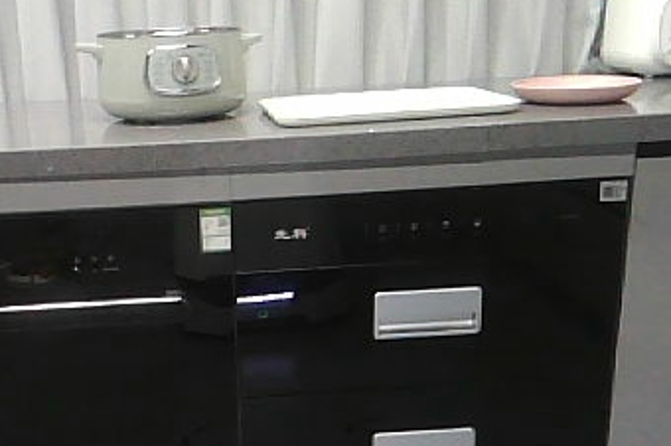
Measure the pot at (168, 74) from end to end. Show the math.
Physical span ~ 22.7 cm
Opposite edges: (98, 78), (242, 71)
Apparent span = sqrt((242 - 98)**2 + (78 - 71)**2) = 144 px
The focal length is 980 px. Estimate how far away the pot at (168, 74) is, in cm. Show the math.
Depth = focal length * physical span / apparent span = 980 * 22.7 / 144 = 154.5 cm
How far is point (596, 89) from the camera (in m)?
1.487
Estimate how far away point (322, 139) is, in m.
1.375
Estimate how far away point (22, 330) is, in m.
1.446
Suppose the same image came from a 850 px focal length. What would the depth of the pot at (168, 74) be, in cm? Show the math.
Depth = focal length * physical span / apparent span = 850 * 22.7 / 144 = 134.0 cm
